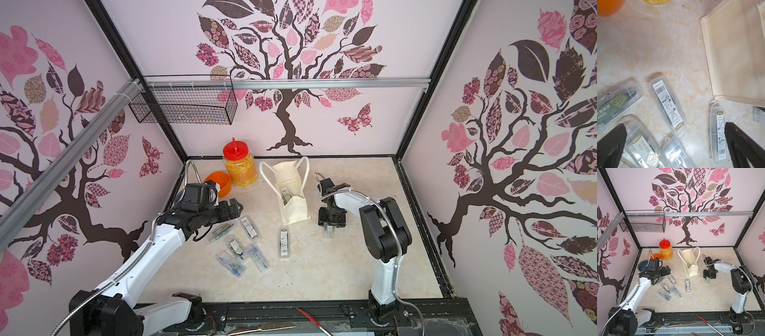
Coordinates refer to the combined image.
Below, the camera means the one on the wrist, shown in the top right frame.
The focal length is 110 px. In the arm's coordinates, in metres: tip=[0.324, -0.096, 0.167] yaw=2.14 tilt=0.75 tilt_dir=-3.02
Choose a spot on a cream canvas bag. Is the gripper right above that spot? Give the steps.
Cream canvas bag: at (739, 54)
Where the gripper would land: (648, 108)
Offset right in the image ≈ 0.172 m
Offset up in the image ≈ 0.108 m
Image right, in the arm's axes = (cos(yaw), sin(yaw)) = (cos(2.14), sin(2.14)) = (-0.539, 0.842)
Image up, in the arm's axes = (-sin(yaw), cos(yaw)) = (-0.842, -0.539)
Move = offset right × image right + offset up × image up = 0.172 × (-0.539, 0.842) + 0.108 × (-0.842, -0.539) = (-0.184, 0.087) m
New position = tip + move = (0.324, -0.096) + (-0.184, 0.087) = (0.140, -0.009) m
Length of the move = √((-0.184)² + 0.087²) = 0.204 m
Lined up (within 0.02 m)? 0.204 ≥ 0.02, so no
